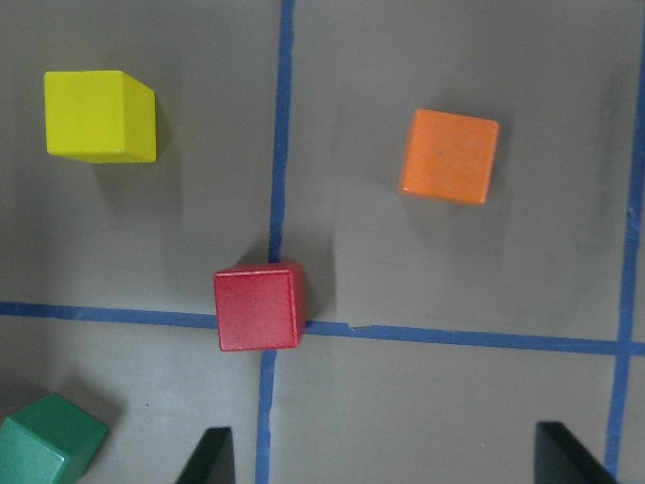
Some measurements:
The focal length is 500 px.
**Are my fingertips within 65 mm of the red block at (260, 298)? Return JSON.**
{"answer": false}

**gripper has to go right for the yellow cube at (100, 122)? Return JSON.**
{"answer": false}

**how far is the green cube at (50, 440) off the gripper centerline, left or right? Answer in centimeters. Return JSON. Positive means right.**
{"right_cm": -19.9}

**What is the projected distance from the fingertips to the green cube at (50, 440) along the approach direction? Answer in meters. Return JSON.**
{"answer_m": 0.147}

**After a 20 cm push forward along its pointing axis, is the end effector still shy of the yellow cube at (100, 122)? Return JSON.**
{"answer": false}

